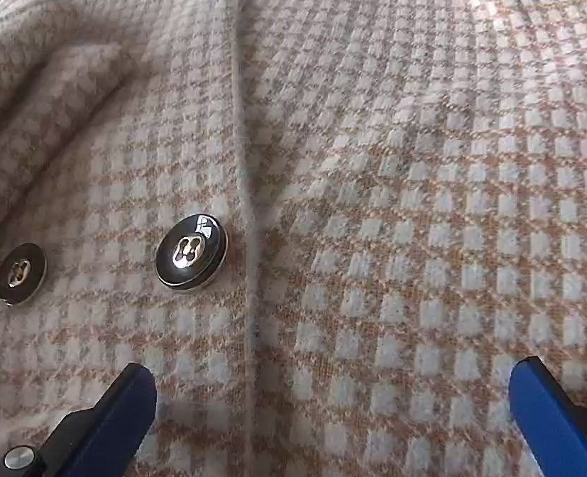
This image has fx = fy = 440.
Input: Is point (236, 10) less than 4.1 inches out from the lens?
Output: Nope.
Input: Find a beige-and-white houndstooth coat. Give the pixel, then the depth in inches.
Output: (475, 146), 6 inches
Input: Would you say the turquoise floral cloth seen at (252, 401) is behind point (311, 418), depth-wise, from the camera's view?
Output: The camera can't see the turquoise floral cloth from here.
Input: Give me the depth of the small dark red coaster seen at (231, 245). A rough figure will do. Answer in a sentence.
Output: I can't find the small dark red coaster in this picture.
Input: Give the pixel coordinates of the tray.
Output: I can't spot any tray.
